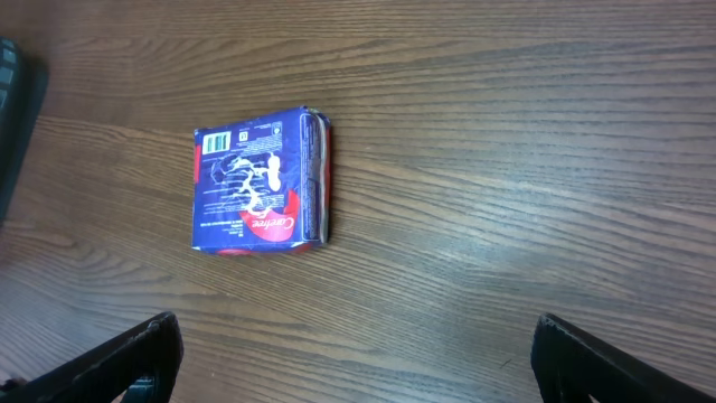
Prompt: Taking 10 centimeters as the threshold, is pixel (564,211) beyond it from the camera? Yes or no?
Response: Yes.

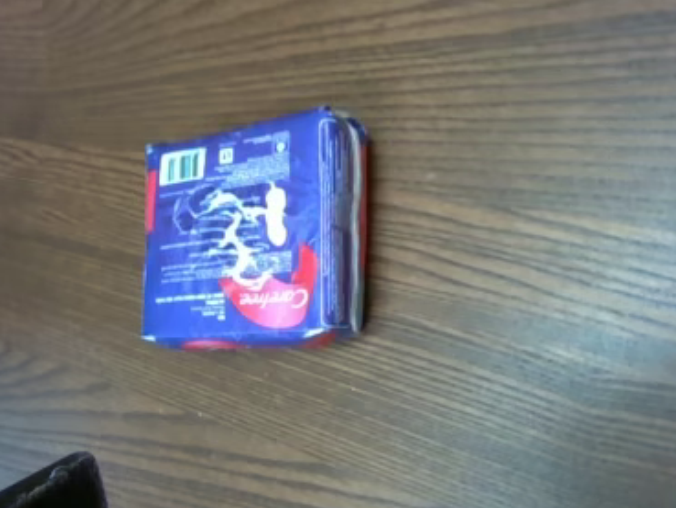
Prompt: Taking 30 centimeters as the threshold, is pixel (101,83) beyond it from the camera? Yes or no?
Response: Yes.

